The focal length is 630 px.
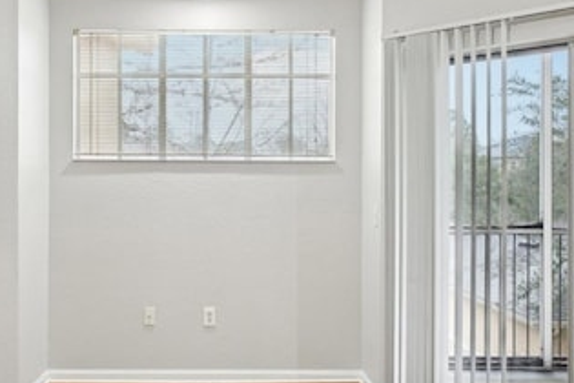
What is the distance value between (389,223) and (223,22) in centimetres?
183

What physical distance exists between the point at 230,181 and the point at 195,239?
48 cm

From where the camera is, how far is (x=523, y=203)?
143 inches

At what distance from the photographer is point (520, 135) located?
11.4 ft

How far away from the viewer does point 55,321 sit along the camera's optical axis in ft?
13.9

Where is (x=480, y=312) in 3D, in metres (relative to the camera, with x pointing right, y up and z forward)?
(1.01, -0.64, 3.40)

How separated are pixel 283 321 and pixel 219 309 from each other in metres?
0.46

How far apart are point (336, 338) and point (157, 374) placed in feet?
4.16

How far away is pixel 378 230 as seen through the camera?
3.95m

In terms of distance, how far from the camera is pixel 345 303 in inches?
174

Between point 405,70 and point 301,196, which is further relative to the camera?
point 301,196

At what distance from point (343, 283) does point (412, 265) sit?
89 cm

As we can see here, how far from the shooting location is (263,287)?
4384 millimetres

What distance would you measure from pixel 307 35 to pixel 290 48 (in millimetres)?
148

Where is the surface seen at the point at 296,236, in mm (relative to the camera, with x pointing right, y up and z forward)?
(56, -313, 4399)

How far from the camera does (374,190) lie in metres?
4.07

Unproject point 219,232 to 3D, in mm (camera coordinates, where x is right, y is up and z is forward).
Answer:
(-478, -288, 4362)

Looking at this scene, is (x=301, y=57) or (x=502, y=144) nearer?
(x=502, y=144)

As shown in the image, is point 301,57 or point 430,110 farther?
point 301,57

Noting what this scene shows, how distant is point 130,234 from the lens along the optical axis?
431 centimetres

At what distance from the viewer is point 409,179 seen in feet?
12.0
